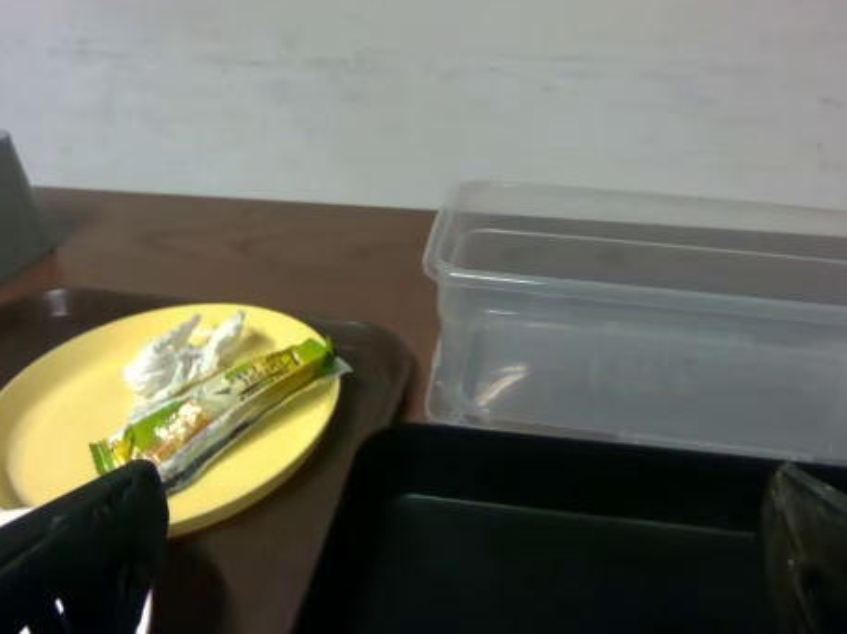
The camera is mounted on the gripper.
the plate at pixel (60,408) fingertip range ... 0.338 m
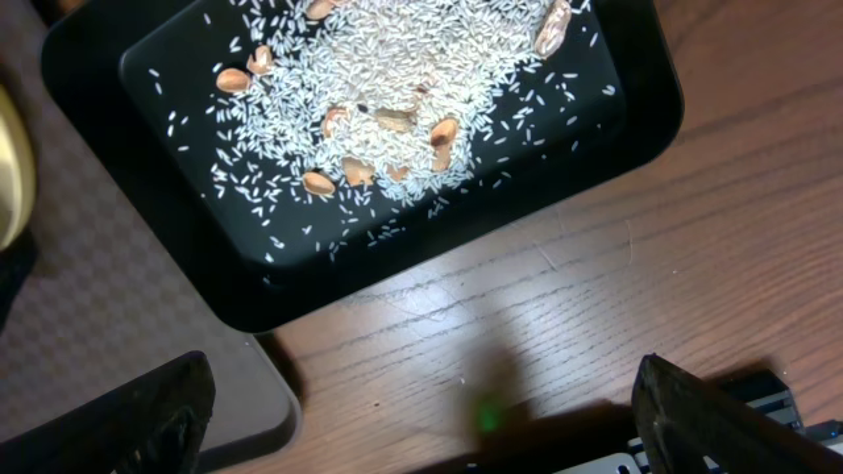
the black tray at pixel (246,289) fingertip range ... 0.214 m
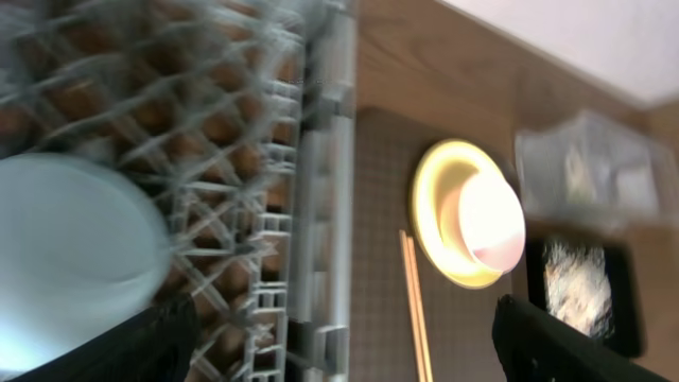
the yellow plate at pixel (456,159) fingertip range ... 0.409 m
